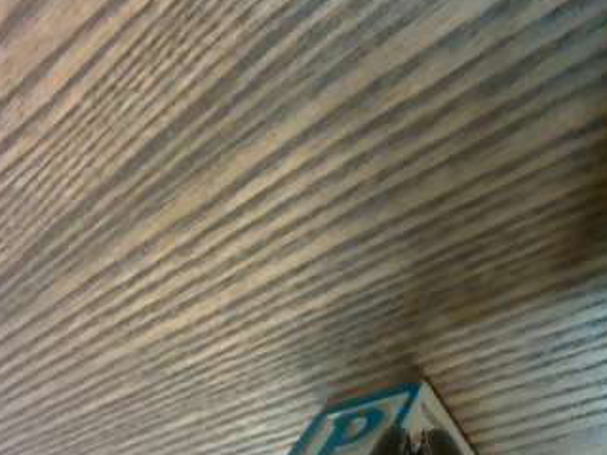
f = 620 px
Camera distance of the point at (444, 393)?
118 mm.
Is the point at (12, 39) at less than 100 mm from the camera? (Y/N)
N.
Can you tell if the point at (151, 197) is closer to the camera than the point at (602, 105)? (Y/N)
N.
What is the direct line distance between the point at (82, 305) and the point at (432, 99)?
106 mm.
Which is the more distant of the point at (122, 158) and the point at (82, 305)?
The point at (82, 305).
